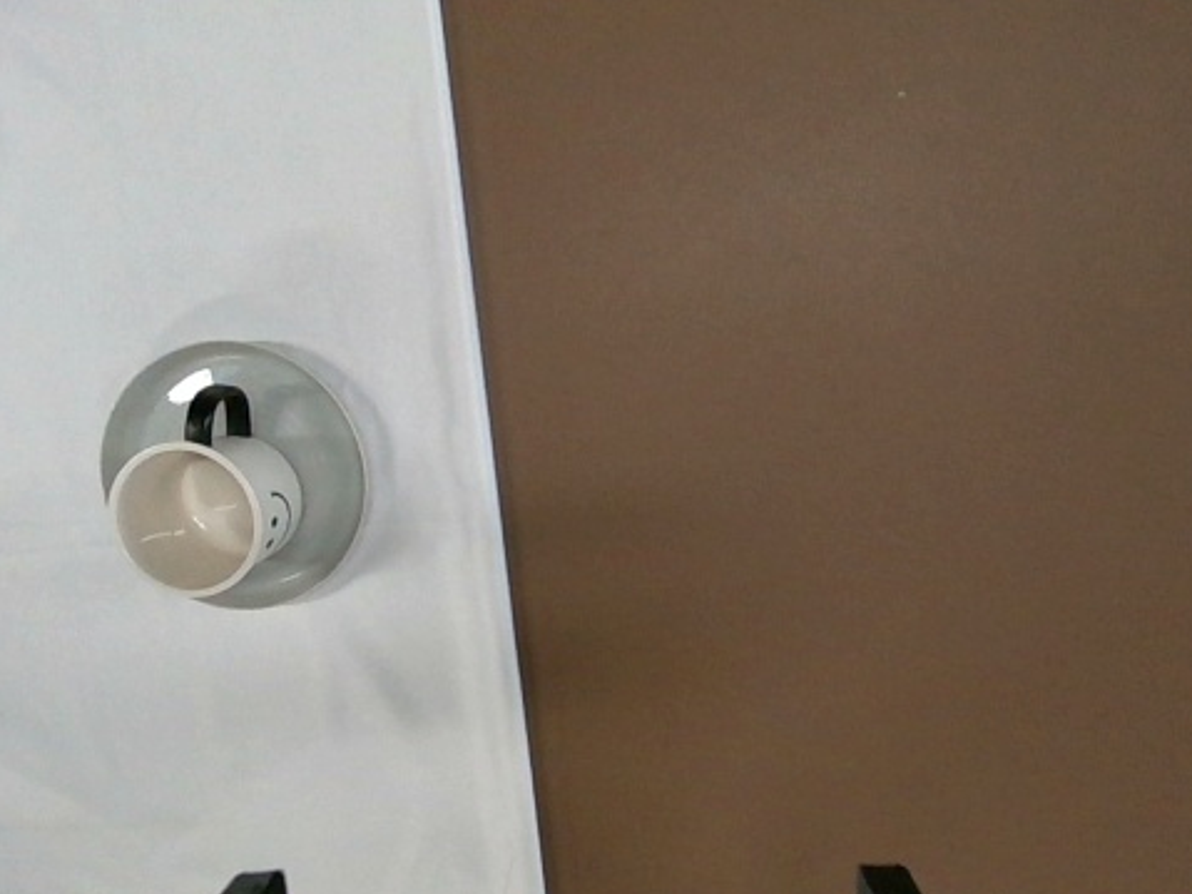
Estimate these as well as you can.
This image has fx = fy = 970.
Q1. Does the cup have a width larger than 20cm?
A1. Nope

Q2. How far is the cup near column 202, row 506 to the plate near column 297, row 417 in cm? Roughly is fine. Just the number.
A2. 8

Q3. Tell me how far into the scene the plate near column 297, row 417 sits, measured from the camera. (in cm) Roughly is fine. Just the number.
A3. 65

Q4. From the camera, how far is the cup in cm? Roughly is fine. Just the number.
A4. 63

